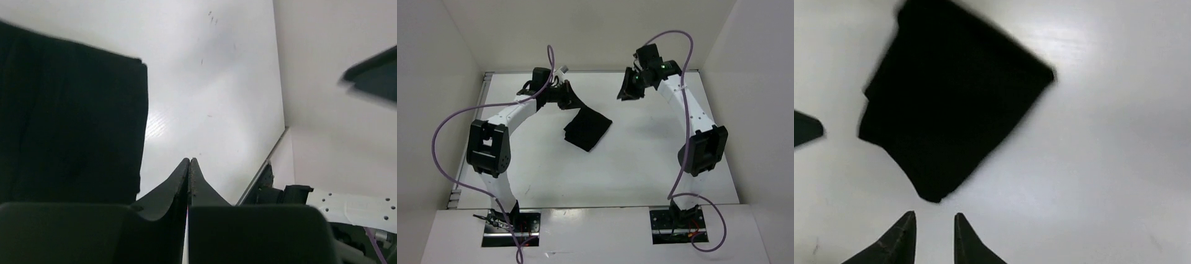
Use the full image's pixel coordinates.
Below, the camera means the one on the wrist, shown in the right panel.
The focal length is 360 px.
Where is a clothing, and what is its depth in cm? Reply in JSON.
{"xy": [953, 90], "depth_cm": 36.4}
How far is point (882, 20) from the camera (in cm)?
39.0
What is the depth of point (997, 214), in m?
0.403
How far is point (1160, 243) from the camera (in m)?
0.327
